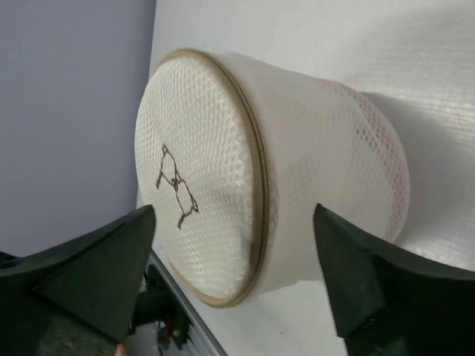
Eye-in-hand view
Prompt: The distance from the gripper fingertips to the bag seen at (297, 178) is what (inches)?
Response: ~1.4 in

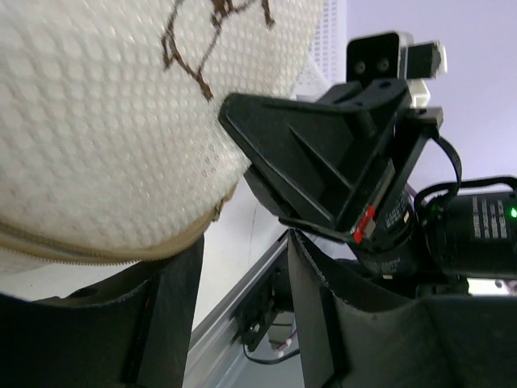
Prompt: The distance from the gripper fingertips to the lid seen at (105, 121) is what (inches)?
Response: ~3.4 in

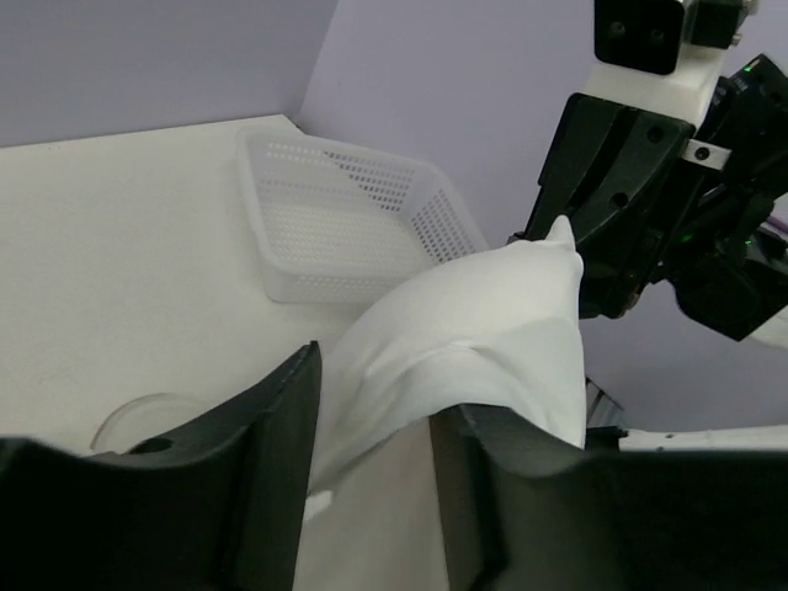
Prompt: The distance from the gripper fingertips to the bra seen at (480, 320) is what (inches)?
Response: ~1.4 in

